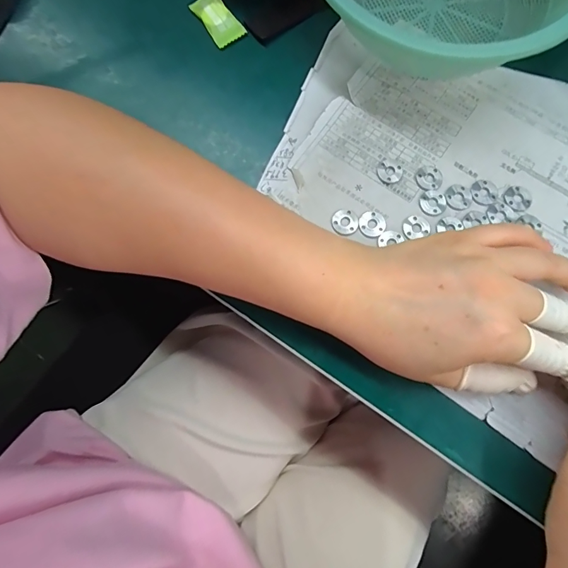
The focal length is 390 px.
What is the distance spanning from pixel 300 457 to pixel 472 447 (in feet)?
0.91

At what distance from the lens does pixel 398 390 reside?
0.748 feet

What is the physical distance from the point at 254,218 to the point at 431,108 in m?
0.15

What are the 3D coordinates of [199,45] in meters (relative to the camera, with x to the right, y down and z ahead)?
(-0.062, -0.180, 0.287)

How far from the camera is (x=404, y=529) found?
1.268 ft

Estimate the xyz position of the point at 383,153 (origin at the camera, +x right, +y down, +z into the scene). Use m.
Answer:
(0.068, -0.088, 0.250)

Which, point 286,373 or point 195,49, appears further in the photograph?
point 286,373

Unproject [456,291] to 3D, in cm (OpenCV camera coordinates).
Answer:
(8.2, 0.4, 17.9)

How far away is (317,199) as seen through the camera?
0.25 metres

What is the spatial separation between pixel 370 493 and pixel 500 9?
0.44 meters

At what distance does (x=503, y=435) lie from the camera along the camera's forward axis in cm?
21.4

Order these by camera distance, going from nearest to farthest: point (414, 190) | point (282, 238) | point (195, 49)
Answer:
point (282, 238) < point (414, 190) < point (195, 49)

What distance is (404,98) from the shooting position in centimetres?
25.5

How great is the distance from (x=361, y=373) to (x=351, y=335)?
0.138 feet

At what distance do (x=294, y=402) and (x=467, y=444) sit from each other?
0.23 m

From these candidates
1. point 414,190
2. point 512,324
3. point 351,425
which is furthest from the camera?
point 351,425

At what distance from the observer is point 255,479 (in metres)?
0.45

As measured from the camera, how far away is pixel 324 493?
16.33 inches

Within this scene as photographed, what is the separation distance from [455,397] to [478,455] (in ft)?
0.11

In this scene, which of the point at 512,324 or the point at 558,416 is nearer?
the point at 512,324

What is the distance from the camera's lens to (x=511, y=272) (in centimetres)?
18.6

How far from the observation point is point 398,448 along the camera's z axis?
41.3 centimetres
